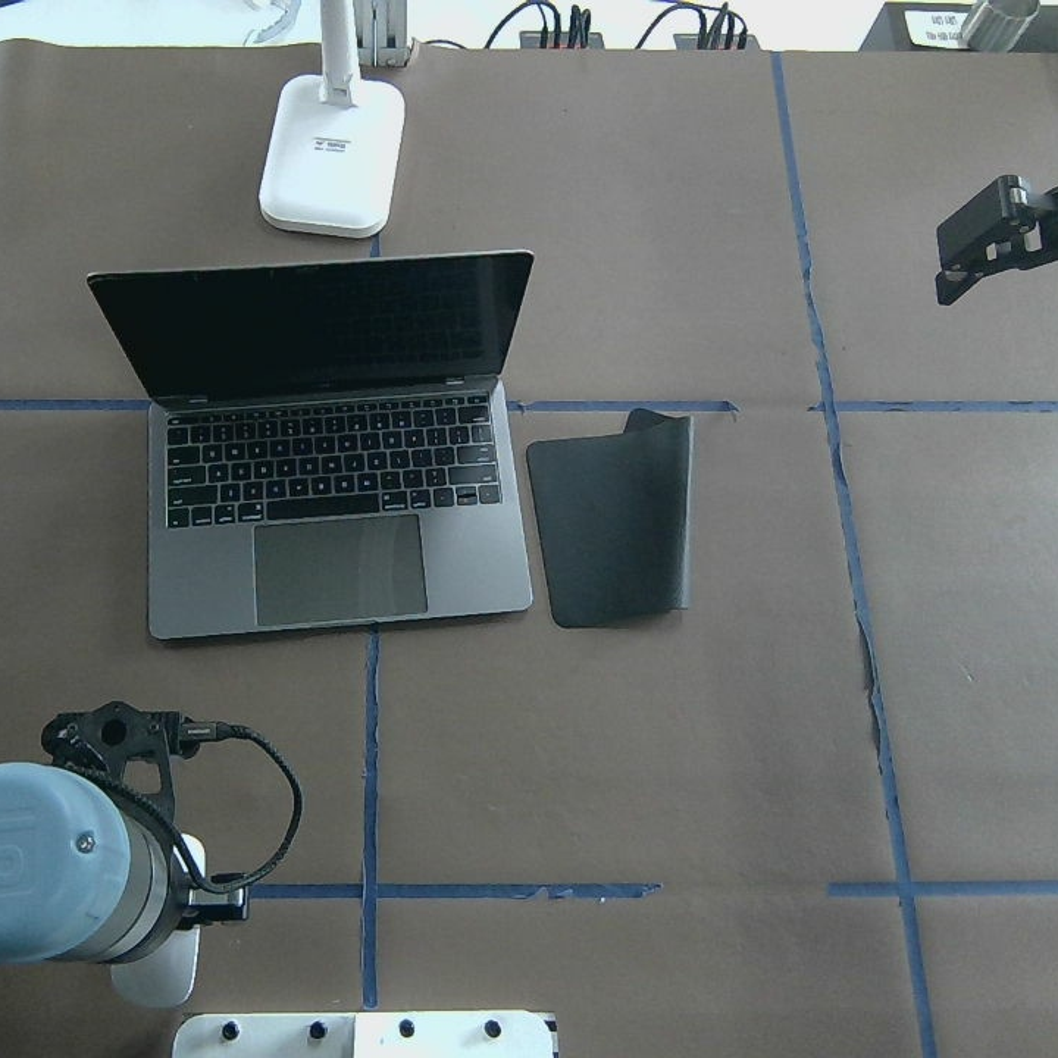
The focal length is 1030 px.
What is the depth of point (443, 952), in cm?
74.0
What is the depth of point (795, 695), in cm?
81.5
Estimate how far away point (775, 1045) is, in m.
0.722
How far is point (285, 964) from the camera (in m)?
0.738
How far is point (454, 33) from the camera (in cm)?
119.0
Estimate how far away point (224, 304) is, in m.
0.900
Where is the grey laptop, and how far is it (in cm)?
(368, 409), 88.8 cm
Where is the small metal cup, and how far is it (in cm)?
(997, 25), 107.1 cm
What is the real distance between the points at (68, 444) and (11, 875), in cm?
53.0
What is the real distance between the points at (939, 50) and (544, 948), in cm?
95.4
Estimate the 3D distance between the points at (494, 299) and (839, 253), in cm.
33.8
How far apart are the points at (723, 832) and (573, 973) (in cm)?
15.3
